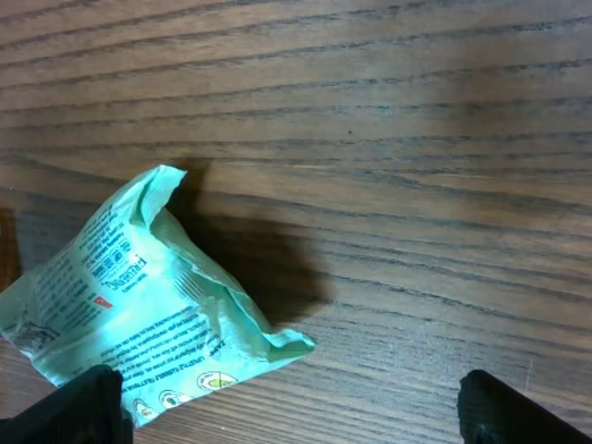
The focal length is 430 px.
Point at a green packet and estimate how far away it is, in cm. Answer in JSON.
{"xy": [132, 305], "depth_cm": 13.5}
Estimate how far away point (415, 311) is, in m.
0.138
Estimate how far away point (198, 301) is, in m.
0.129
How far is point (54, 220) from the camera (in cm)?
16.7
